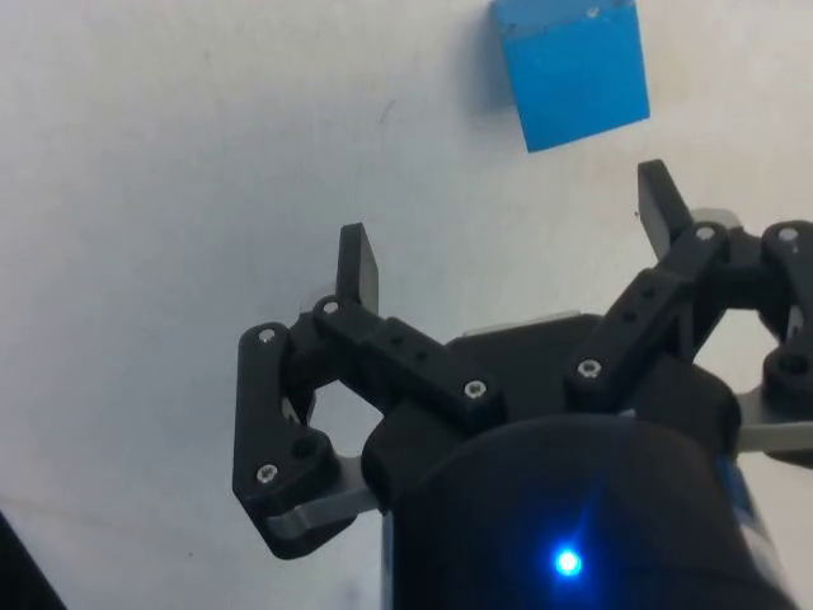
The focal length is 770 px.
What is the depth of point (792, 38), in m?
0.341
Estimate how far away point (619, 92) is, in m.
0.300
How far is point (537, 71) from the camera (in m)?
0.296
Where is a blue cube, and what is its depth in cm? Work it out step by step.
Position in the image: (571, 69)
Edge pixels: (510, 77), (642, 47)
Apparent span = √((642 - 510)² + (77 - 47)²) = 135 px
Real span ≈ 4.9 cm
Depth = focal length × real span / apparent span = 770 × 4.9 / 135 = 27.9 cm
